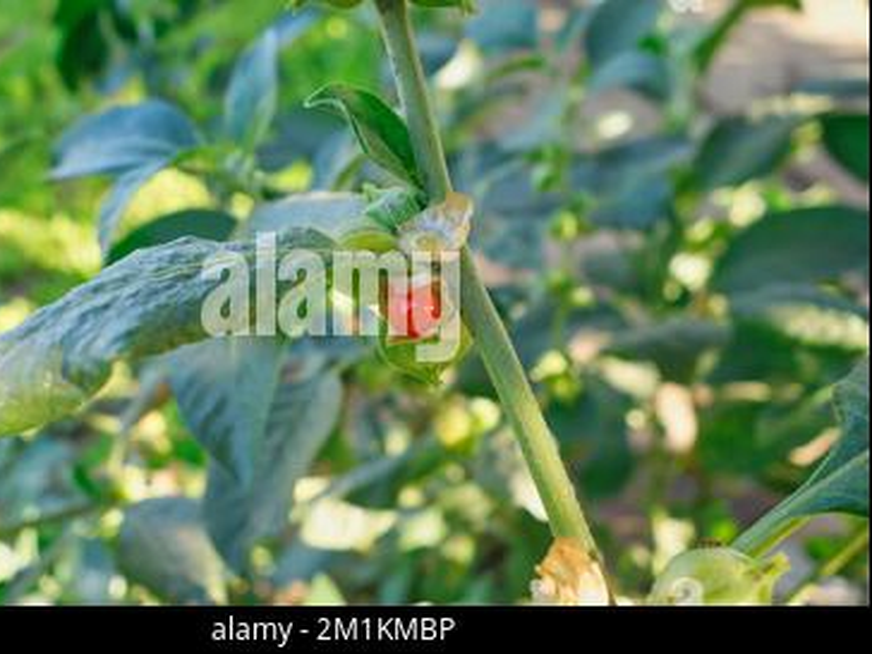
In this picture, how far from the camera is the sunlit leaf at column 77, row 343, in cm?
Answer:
I'd say 27.9 centimeters.
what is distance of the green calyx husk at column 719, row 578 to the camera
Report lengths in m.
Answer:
About 0.281 meters from the camera.
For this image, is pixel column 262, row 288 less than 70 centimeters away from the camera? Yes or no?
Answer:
Yes
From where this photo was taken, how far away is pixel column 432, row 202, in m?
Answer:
The camera is 0.299 meters from pixel column 432, row 202.
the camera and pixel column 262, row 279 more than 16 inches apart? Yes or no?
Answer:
No
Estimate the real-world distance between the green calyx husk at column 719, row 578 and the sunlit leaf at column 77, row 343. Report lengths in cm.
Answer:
Roughly 8.6 centimeters.
